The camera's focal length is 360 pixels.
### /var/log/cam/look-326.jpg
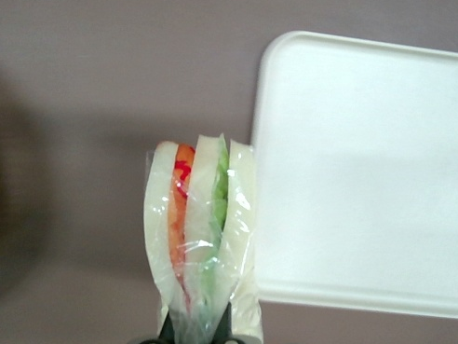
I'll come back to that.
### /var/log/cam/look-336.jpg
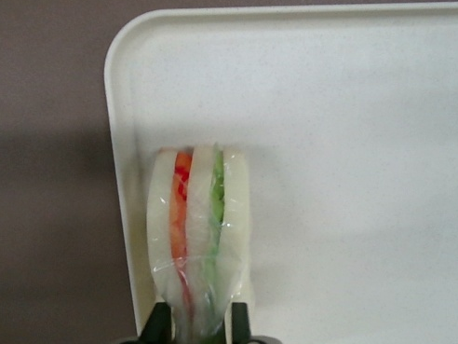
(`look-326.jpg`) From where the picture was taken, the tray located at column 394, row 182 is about 0.350m away.
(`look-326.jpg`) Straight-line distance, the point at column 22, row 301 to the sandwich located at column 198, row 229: 0.352m.
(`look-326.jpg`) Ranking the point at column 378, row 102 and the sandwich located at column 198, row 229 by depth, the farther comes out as the point at column 378, row 102.
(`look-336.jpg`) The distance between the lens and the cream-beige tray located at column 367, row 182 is 0.216m.
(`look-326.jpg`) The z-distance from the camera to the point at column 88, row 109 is 0.348m.
